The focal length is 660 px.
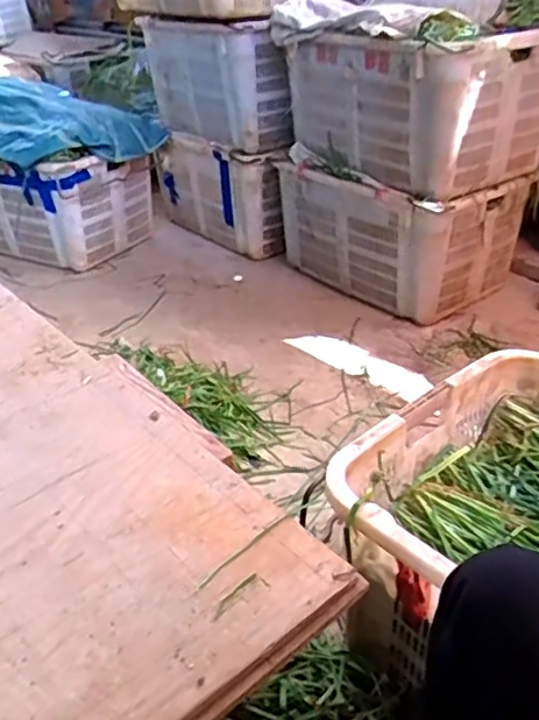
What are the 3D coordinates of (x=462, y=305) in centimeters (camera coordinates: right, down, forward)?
(51.5, -14.3, 175.0)

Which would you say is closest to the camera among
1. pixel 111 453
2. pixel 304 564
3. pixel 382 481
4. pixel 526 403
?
pixel 304 564

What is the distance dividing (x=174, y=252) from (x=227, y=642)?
1718 mm

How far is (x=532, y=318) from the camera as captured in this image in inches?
69.29

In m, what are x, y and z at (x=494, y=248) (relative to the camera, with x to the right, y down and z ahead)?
(0.595, -0.294, 1.742)

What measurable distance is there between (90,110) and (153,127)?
191mm

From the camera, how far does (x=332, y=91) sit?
5.319 feet

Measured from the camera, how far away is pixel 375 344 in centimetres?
167.7

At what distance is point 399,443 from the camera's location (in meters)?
0.88

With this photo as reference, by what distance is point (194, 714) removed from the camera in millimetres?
517

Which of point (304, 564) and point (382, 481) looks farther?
point (382, 481)

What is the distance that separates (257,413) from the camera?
4.778ft

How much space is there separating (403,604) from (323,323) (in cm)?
115.7

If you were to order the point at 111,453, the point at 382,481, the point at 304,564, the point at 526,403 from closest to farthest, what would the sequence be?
the point at 304,564, the point at 111,453, the point at 382,481, the point at 526,403

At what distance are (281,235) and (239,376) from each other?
631 millimetres

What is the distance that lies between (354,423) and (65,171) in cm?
111.5

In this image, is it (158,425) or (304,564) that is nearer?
(304,564)

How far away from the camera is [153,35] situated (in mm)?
2021

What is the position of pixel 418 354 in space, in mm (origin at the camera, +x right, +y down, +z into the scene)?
(366, -12, 1611)

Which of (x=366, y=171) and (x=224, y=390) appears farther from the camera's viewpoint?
(x=366, y=171)

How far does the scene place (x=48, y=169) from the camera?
73.65 inches

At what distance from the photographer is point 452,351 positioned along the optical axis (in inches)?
63.61

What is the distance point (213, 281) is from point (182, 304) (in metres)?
0.12
